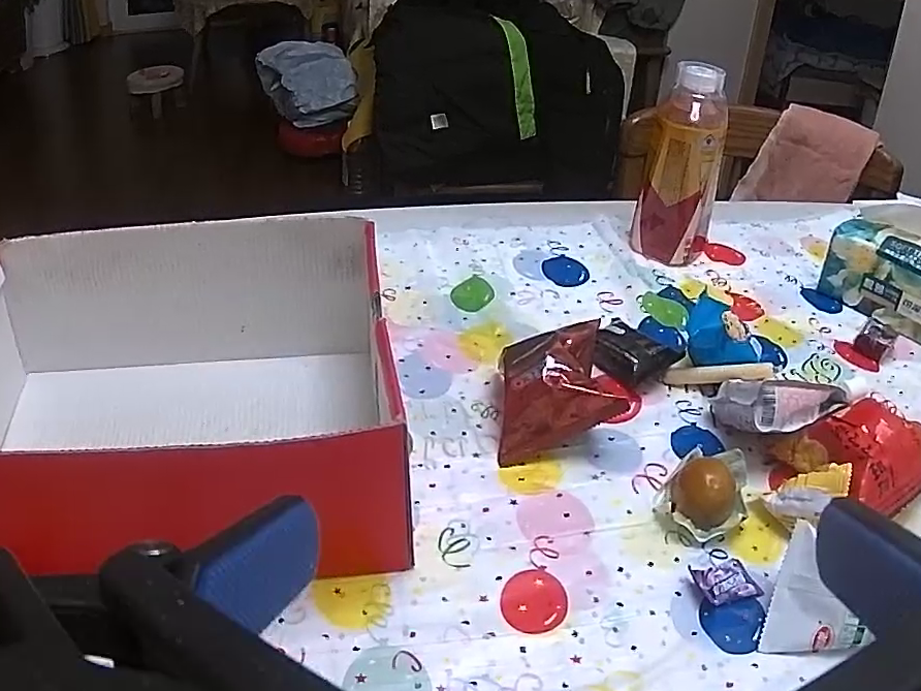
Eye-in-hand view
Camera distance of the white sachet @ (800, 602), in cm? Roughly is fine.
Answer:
about 38 cm
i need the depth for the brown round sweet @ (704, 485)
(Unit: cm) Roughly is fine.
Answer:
about 45 cm
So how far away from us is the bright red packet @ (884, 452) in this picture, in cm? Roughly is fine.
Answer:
about 45 cm
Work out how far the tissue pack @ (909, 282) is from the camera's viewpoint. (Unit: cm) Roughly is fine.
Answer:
about 65 cm
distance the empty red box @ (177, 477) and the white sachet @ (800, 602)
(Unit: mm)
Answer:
about 320 mm
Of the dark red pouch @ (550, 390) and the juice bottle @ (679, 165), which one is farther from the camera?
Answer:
the juice bottle
